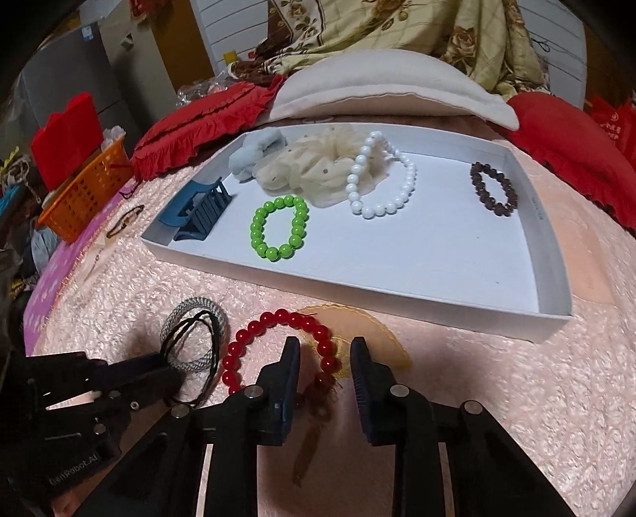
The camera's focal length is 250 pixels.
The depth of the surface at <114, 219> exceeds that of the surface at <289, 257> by 148 millimeters.
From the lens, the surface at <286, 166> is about 192 millimeters away.
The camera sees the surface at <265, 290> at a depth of 162 millimeters.
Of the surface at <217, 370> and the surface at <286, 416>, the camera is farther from the surface at <217, 370>.
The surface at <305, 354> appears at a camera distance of 133 millimeters.
